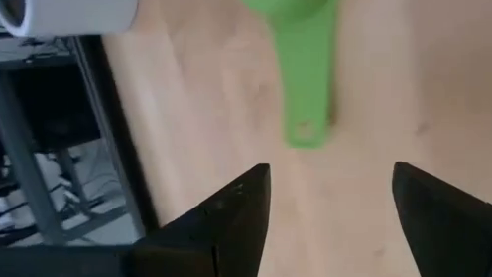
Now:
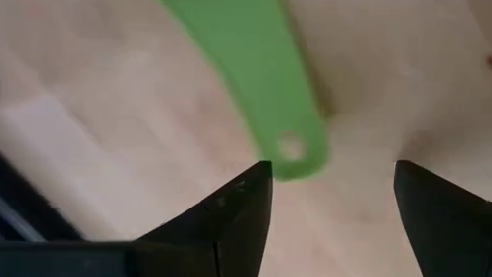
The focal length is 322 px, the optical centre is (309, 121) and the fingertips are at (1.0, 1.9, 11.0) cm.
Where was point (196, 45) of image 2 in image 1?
[274, 54]
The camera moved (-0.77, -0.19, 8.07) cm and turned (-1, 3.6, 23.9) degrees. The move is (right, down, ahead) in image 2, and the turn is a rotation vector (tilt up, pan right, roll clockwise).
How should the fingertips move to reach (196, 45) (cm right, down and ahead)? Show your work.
Same point in image 1: (274, 54)
Lens distortion: small
Corrected for the turn = (274, 54) rotated by (1, -3.6, -23.9) degrees = (228, 72)
Parallax in x = 228 - 196 = 32 px
Pixels from centre = 228 - 309 = -81 px
Depth = (focal length * move right - pixels from centre * move ahead) / parallax = (322 * (-0.77) - (-81) * 8.07) / 32 = (-247.94 - (-653.67)) / 32 = 405.73 / 32 = 12.7 cm
Right of the camera = (x - centre x) * depth / focal length = (196 - 309) * 12.7 / 322 = -4.5 cm
Down from the camera = (y - centre y) * depth / focal length = (45 - 121) * 12.7 / 322 = -3.0 cm
From the fingertips = (right, down, depth) - fingertips = (-4.5, -3.0, 12.7) - (1.0, 1.9, 11.0) = (-5.5, -4.9, 1.7) cm
Between the fingers? no
